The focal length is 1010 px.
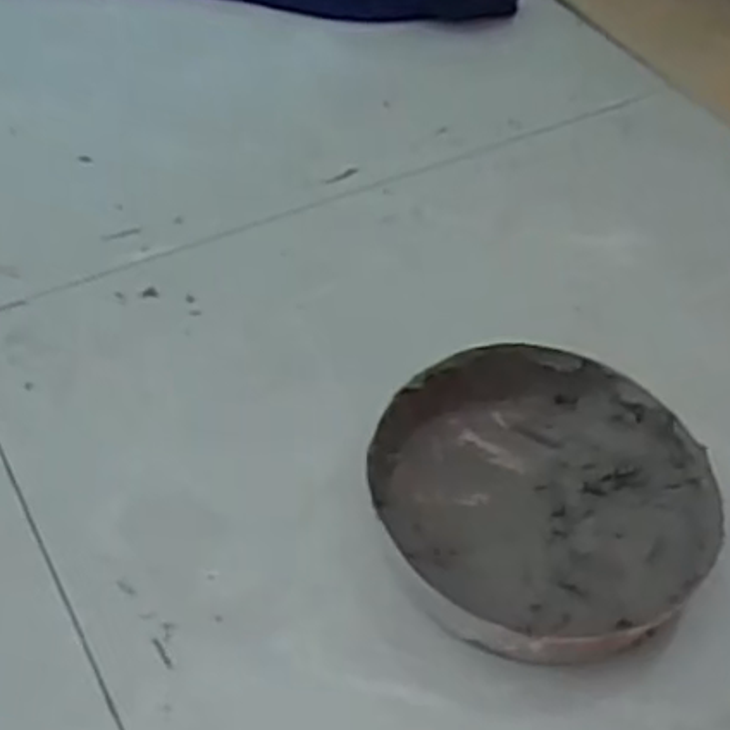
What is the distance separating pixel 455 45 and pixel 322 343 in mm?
375

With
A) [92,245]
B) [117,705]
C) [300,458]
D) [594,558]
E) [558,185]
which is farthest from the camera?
[558,185]

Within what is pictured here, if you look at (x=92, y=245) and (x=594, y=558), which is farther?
(x=92, y=245)

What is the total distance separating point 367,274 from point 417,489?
0.185 metres

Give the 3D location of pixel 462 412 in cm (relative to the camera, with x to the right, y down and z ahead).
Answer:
(5.4, 2.6, 55.9)

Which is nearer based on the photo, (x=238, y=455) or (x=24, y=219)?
(x=238, y=455)

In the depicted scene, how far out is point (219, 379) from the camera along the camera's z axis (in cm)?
58.7

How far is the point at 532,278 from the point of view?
2.220 feet

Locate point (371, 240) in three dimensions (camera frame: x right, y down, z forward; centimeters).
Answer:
(0.4, -8.4, 67.6)

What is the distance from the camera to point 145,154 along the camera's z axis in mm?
733

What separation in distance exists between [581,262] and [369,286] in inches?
5.98

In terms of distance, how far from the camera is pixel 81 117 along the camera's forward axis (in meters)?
0.741

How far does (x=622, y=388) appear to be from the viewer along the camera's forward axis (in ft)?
1.791

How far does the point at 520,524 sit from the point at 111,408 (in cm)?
23.3

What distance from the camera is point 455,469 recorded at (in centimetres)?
53.8

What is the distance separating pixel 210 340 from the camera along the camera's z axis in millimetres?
603

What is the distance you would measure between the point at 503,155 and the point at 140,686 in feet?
1.553

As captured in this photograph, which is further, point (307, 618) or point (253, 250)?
point (253, 250)

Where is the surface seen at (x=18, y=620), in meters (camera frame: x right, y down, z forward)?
(-0.163, 0.120, 0.475)

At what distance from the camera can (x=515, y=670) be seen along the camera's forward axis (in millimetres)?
469

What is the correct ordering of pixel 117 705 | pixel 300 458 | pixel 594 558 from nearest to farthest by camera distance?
pixel 117 705
pixel 594 558
pixel 300 458

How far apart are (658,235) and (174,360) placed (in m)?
0.349

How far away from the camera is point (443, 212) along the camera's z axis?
70.9 cm
